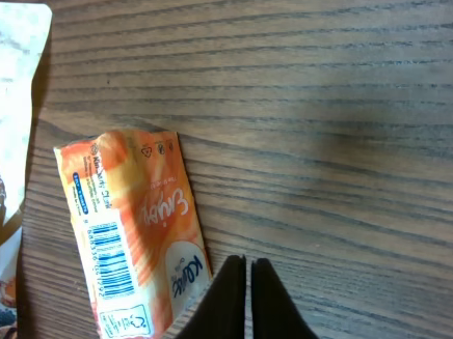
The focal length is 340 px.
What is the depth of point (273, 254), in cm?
15.2
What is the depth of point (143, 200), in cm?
12.6
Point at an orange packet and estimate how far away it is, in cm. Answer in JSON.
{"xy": [122, 168], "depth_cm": 11.8}
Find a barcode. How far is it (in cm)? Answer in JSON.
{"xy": [112, 266], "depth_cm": 11.8}
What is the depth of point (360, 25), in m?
0.136
